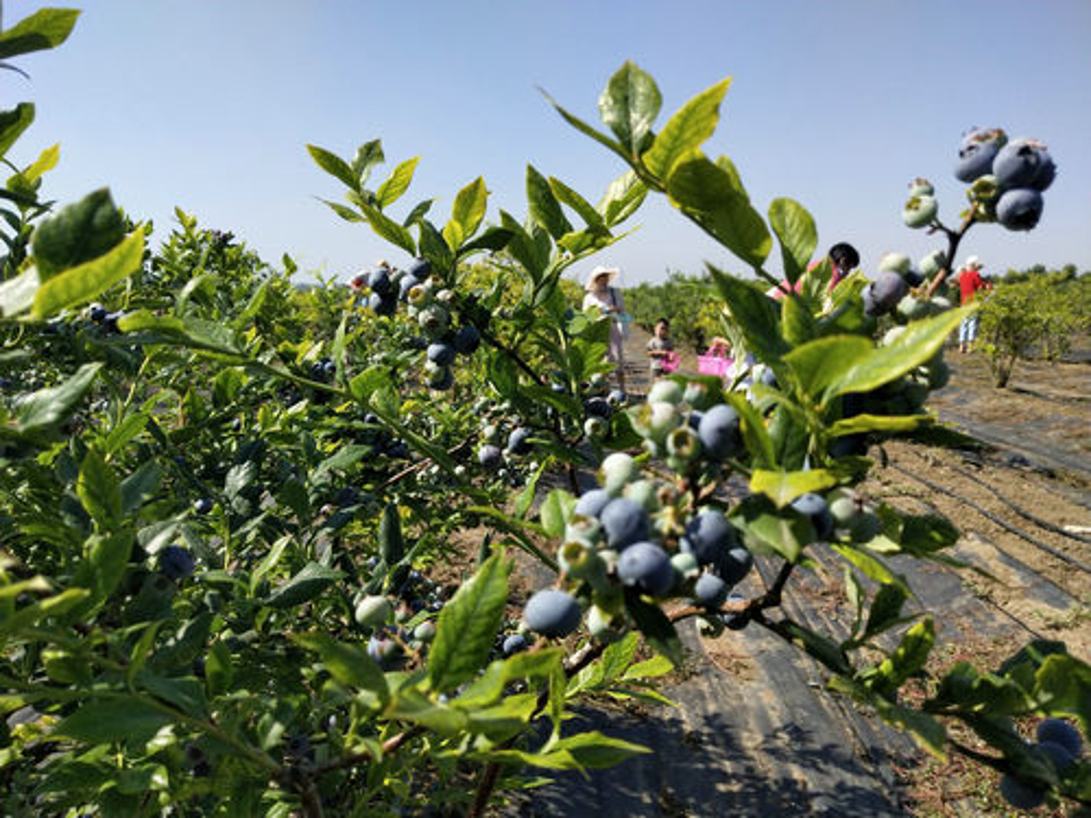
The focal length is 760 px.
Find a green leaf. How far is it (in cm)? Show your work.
Position in the image: (895, 354)
Edges: (828, 393), (969, 310)
Size in the image = sqrt((969 - 828)^2 + (393 - 310)^2) = 164 px
Physical size: about 5.1 cm
Distance from the camera = focal length * physical size / size in the image = 760 * 5.1 / 164 = 23.6 cm
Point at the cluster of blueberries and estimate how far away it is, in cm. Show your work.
Position in the image: (424, 313)
Edges: (380, 265), (457, 354)
Size in the image = sqrt((457 - 380)^2 + (354 - 265)^2) = 118 px
Physical size: about 5.8 cm
Distance from the camera = focal length * physical size / size in the image = 760 * 5.8 / 118 = 37.4 cm
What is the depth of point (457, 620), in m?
0.255
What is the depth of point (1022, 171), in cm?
26.1
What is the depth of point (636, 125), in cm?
26.3
